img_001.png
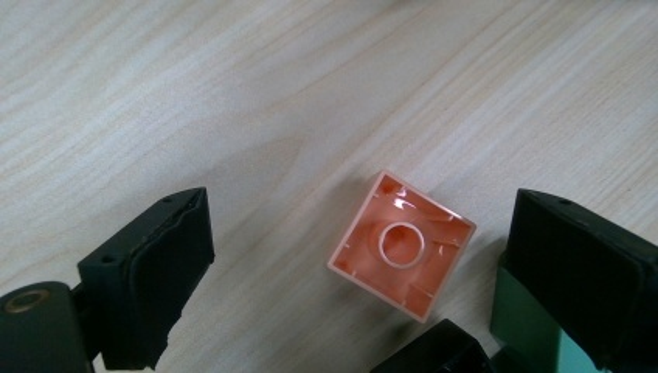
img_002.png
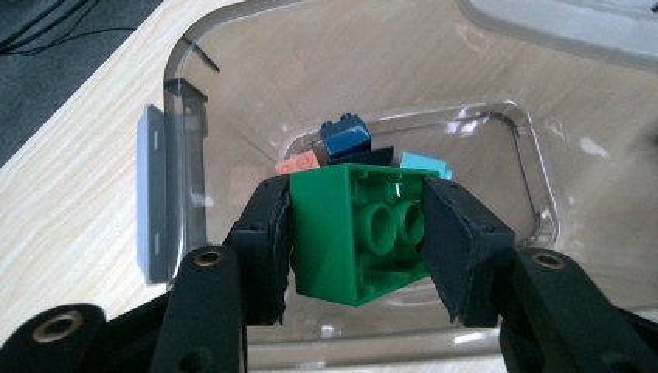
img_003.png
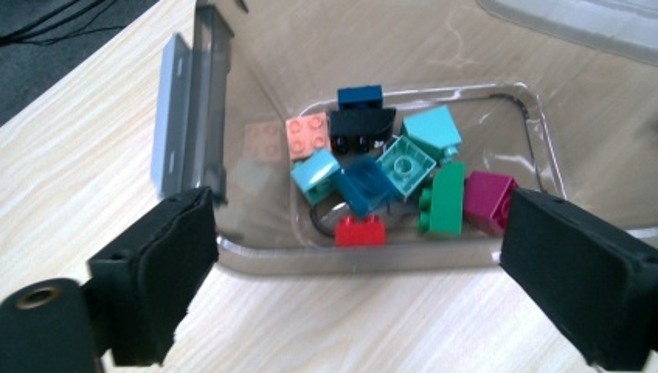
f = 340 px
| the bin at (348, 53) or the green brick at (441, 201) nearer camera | the green brick |
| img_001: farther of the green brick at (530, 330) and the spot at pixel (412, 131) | the spot at pixel (412, 131) |
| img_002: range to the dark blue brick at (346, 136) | 9 in |
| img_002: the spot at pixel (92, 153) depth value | 12 in |
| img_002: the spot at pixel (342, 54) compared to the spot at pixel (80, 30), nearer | the spot at pixel (342, 54) |
